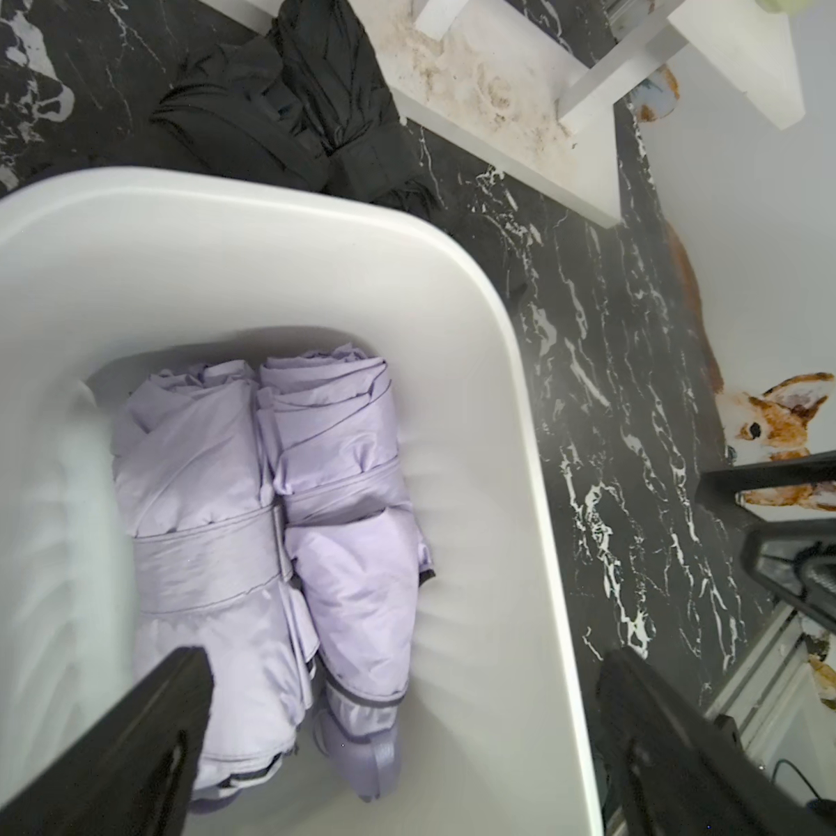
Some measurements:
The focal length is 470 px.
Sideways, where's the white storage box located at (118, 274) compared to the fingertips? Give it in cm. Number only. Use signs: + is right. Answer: -8.4
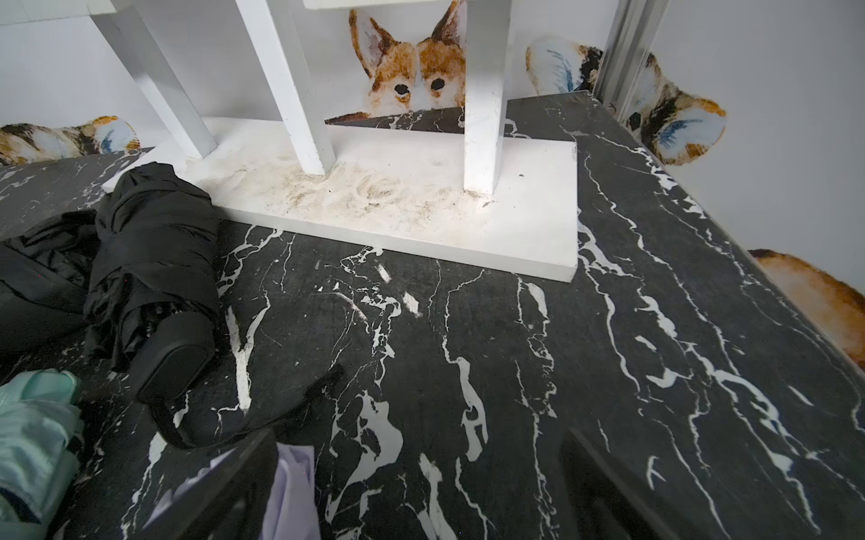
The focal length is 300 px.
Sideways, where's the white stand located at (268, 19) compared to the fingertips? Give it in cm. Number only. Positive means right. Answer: -10.8
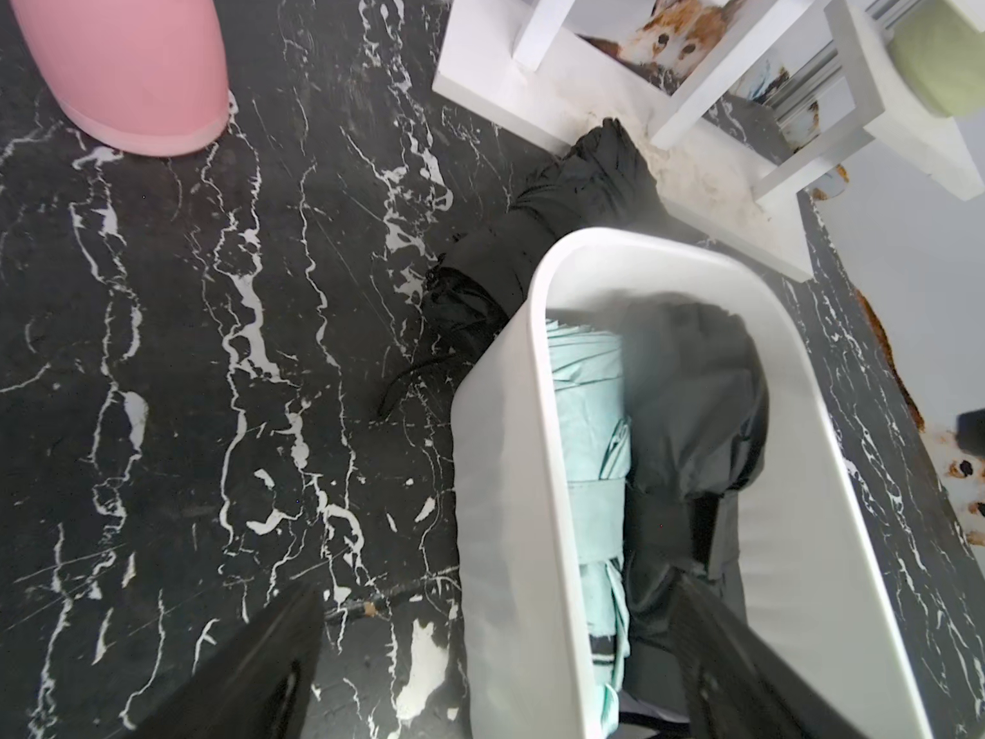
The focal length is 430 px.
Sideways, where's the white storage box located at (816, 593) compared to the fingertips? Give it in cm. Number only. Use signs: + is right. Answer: 14.9
